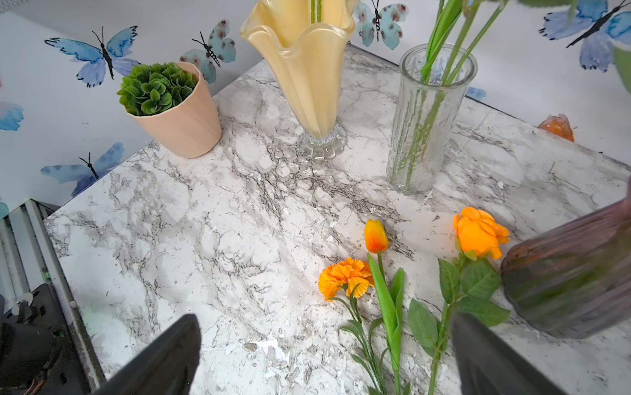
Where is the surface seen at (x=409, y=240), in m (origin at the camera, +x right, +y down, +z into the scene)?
(0.137, 0.057, 0.382)

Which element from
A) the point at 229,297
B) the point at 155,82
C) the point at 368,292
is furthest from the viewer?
the point at 155,82

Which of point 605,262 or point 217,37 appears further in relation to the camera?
point 217,37

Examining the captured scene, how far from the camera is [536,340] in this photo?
309mm

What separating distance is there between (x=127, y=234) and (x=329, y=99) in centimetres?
40.0

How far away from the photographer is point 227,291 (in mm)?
385

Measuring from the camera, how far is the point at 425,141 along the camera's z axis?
314mm

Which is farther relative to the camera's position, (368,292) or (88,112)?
(88,112)

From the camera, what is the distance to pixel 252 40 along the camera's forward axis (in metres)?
0.29

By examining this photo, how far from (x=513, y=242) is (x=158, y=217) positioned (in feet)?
1.83

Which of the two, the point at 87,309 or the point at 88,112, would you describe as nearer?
the point at 87,309

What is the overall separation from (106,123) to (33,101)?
0.11 m

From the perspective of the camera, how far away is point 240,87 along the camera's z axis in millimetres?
604

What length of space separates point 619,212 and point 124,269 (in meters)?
0.59

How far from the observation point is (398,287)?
13.61 inches

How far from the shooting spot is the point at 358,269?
0.34 meters

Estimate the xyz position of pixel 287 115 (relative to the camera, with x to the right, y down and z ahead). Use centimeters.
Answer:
(-5.8, -16.0, 53.8)

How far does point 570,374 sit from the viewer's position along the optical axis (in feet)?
0.95

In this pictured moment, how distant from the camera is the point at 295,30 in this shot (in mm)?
338

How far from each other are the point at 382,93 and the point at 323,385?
48.3cm

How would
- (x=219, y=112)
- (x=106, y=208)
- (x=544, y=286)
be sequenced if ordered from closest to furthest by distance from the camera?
(x=544, y=286), (x=106, y=208), (x=219, y=112)

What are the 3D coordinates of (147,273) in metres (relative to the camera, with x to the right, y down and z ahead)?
(-0.261, 0.108, 0.416)

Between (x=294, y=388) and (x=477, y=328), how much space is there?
299mm
